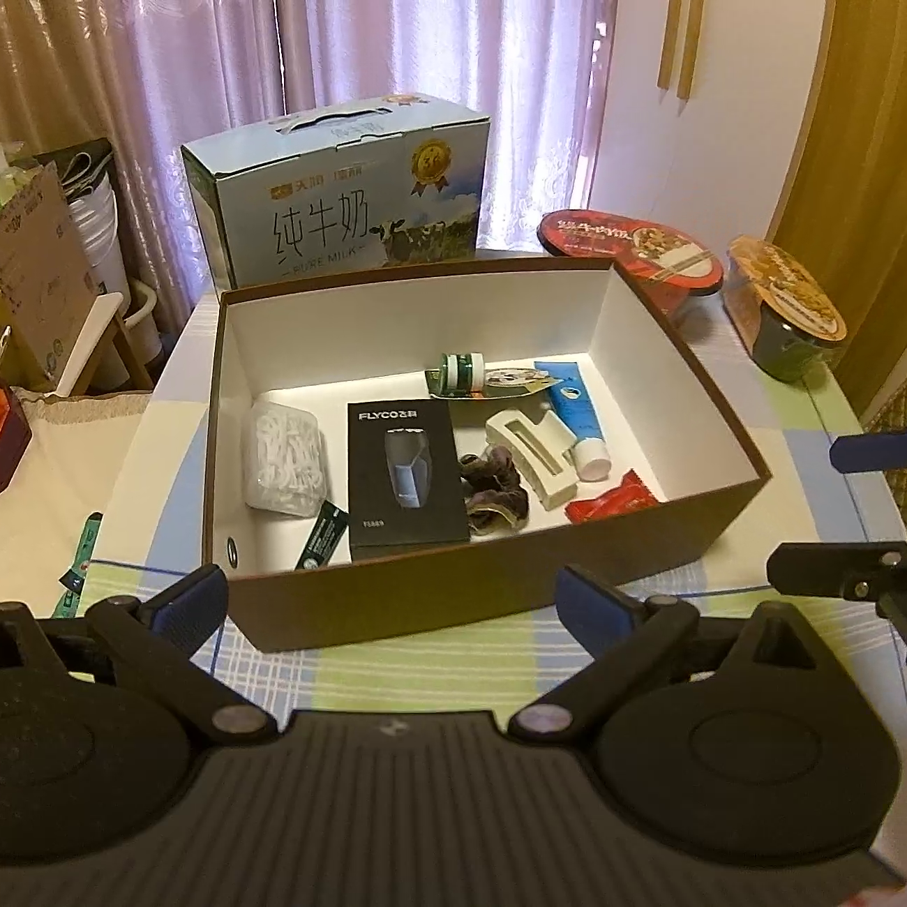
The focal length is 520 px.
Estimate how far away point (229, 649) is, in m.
0.33
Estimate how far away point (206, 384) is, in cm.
48.1
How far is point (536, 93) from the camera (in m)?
1.06
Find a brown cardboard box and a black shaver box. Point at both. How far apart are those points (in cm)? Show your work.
Brown cardboard box: pixel (44, 294), depth ≈ 91.0 cm
Black shaver box: pixel (404, 476), depth ≈ 35.7 cm
Offset across the image ≈ 83.6 cm
Depth offset = 91.0 − 35.7 = 55.3 cm
Straight-line distance = √(offset across the image² + depth offset²) = √(83.6² + 55.3²) = 100.2 cm
